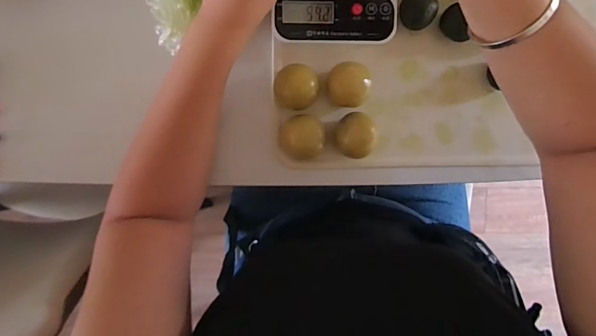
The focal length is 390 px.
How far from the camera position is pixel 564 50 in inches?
11.04

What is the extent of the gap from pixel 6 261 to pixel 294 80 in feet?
3.128

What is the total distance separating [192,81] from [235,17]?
0.069 m

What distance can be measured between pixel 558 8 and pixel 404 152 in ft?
0.692

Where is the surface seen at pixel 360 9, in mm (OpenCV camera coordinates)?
(65, -165, 410)

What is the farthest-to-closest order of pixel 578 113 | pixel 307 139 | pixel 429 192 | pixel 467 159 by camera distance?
pixel 429 192 > pixel 467 159 > pixel 307 139 > pixel 578 113

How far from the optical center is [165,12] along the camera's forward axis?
375 mm

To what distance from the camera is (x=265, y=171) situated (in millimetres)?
480

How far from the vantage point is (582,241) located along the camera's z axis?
11.21 inches

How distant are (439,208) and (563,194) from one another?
1.039ft

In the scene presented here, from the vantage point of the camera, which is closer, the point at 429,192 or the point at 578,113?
the point at 578,113

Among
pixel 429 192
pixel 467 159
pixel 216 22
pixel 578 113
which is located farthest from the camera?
pixel 429 192

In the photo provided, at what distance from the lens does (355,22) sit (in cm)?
41.1

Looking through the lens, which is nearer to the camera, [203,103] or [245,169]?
[203,103]

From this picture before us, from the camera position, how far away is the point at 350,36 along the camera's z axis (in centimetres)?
41.4

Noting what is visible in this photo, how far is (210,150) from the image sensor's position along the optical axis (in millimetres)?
405

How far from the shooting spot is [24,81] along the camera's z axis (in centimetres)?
43.2

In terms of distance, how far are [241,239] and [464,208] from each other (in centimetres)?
37.4

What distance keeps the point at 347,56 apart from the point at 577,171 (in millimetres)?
242

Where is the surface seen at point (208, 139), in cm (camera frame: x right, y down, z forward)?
(-8.9, -2.8, 39.5)

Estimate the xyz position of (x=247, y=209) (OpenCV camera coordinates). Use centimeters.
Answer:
(-8.2, 6.7, 63.9)

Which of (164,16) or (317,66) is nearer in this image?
(164,16)

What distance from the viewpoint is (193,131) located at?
377 millimetres
